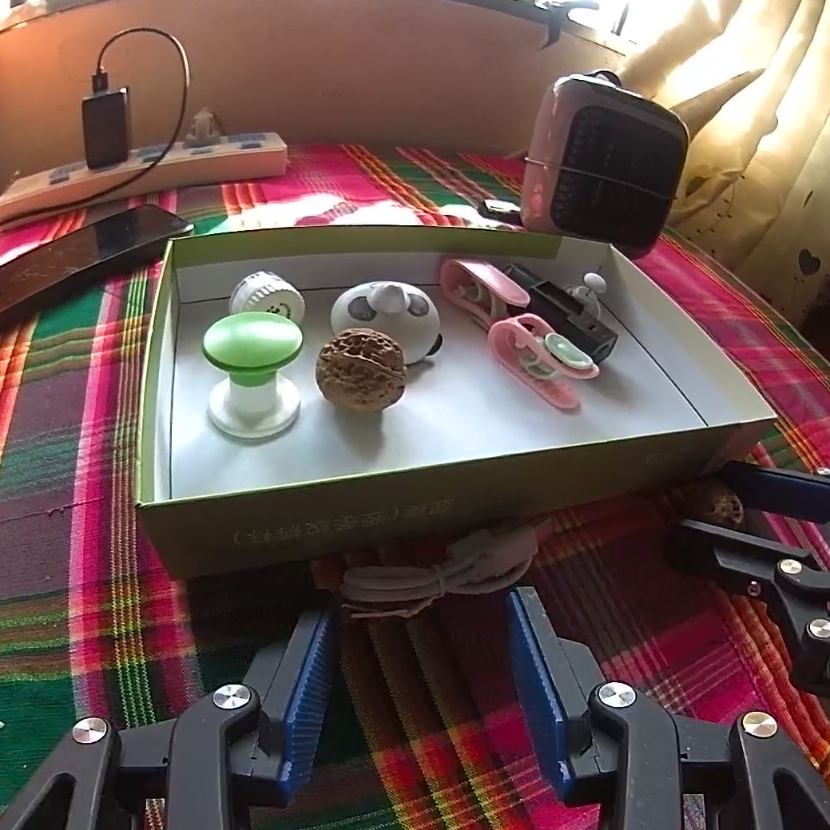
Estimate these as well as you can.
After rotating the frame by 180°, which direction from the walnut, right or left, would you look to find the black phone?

right

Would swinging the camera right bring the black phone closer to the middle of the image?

no

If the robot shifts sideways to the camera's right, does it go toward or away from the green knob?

away from

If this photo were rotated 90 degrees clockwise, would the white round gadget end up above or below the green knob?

below

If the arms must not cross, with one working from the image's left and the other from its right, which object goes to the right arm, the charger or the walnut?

the walnut

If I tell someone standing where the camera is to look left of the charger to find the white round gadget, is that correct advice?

no

